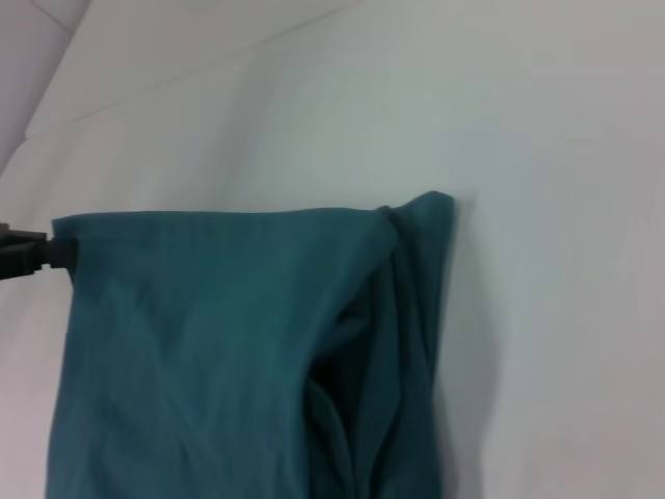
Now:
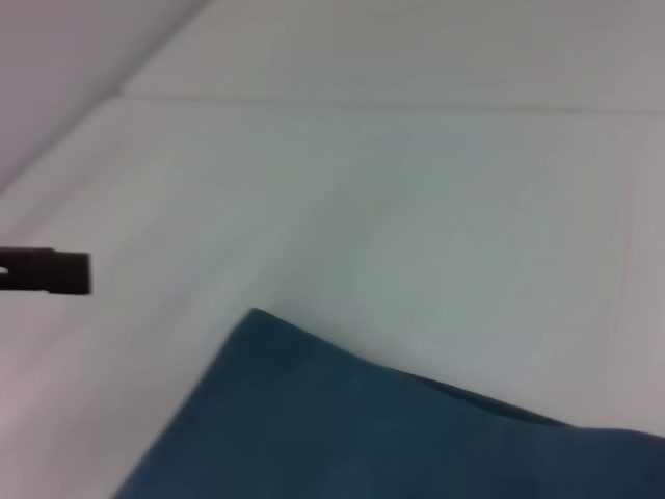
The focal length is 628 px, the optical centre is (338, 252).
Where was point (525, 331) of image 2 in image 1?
[313, 174]
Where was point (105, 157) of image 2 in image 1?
[27, 191]
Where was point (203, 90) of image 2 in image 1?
[83, 109]
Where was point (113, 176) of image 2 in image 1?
[37, 202]
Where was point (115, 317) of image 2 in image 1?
[68, 294]
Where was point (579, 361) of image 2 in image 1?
[343, 176]
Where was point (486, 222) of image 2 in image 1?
[285, 117]
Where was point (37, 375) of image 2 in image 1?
[28, 356]
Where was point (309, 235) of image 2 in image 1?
[180, 178]
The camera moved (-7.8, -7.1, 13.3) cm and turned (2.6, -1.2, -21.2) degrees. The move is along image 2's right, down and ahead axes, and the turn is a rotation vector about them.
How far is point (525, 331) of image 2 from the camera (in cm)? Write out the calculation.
Match in image 1: (313, 174)
Lens distortion: small
Corrected for the turn = (313, 174) rotated by (-2.6, 1.2, 21.2) degrees = (351, 201)
Parallax in x = 351 - 525 = -174 px
Pixels from centre = 351 - 338 = 13 px
Depth = (focal length × move right - pixels from centre × move ahead) / parallax = (628 × (-7.8) - 13 × 13.3) / (-174) = (-4898.4 - 172.9) / (-174) = -5071.3 / (-174) = 29.1 cm
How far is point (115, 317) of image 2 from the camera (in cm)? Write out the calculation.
Match in image 1: (68, 294)
Lens distortion: small
Corrected for the turn = (68, 294) rotated by (-2.6, 1.2, 21.2) degrees = (81, 224)
Parallax in y = 224 - 317 = -93 px
Pixels from centre = 224 - 252 = -28 px
Depth = (focal length × move down - pixels from centre × move ahead) / parallax = (628 × (-7.1) - (-28) × 13.3) / (-93) = (-4458.8 - (-372.4)) / (-93) = -4086.4 / (-93) = 43.9 cm
